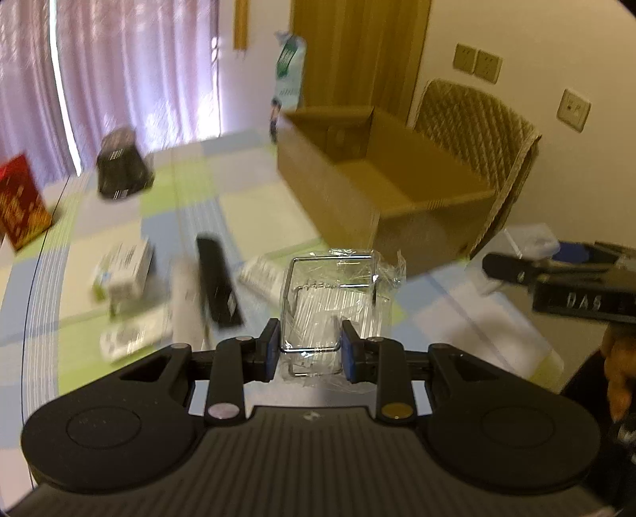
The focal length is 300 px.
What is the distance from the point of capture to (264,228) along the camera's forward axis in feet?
1.49

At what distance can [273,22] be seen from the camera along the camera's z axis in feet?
2.12

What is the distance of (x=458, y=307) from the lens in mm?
364

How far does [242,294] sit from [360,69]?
0.76 meters

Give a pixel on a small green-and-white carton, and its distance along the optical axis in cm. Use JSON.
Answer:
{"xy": [123, 269], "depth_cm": 30.1}

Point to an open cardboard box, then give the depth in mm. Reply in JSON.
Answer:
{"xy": [381, 187], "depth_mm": 566}

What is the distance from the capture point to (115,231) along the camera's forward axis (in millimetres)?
420

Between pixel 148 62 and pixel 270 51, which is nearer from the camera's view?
pixel 270 51

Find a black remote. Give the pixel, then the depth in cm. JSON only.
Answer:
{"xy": [218, 281], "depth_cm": 34.6}

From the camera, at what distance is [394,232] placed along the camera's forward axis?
30.7 cm

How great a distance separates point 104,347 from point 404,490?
1.135ft

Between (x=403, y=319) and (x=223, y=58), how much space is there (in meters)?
1.35

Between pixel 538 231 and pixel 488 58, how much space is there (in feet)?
2.55

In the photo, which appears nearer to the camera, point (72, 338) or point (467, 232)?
point (72, 338)

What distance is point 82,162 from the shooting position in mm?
1133

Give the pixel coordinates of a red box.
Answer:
(21,202)

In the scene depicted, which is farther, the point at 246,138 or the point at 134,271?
the point at 246,138

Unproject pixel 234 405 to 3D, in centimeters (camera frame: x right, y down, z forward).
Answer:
(-1.8, 3.6, 6.2)

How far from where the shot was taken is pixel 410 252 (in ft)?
1.14

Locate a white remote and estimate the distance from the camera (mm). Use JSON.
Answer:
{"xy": [135, 338], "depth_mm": 281}

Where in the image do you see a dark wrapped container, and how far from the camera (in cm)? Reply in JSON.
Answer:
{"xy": [123, 166], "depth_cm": 46.2}

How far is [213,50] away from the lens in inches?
44.42

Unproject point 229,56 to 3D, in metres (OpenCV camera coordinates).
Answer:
(-0.347, -0.835, 1.020)
